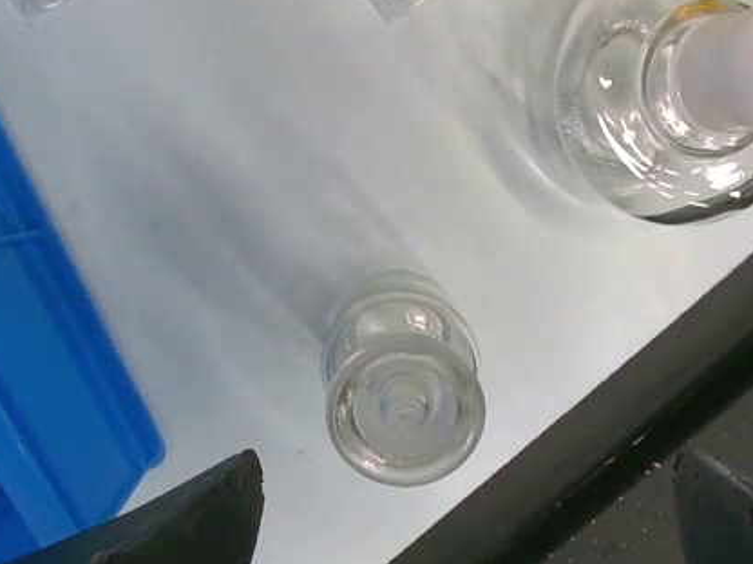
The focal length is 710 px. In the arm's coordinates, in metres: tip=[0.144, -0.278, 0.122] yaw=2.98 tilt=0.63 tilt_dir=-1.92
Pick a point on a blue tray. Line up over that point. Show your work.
Blue tray: pixel (22, 434)
Where the gripper would land: (450, 430)
Gap right in the image ≈ -0.105 m
Gap up in the image ≈ 0.001 m
Image right, in the arm's axes = (cos(yaw), sin(yaw)) = (cos(2.98), sin(2.98)) = (-0.987, 0.161)
Image up, in the arm's axes = (-sin(yaw), cos(yaw)) = (-0.161, -0.987)
Move = gap right × image right + gap up × image up = -0.105 × (-0.987, 0.161) + 0.001 × (-0.161, -0.987) = (0.103, -0.018) m
Goal = tip + move = (0.144, -0.278) + (0.103, -0.018) = (0.247, -0.296) m
Length of the move = √(0.103² + (-0.018)²) = 0.105 m
Lined up already (within 0.02 m)? 0.105 ≥ 0.02, so no
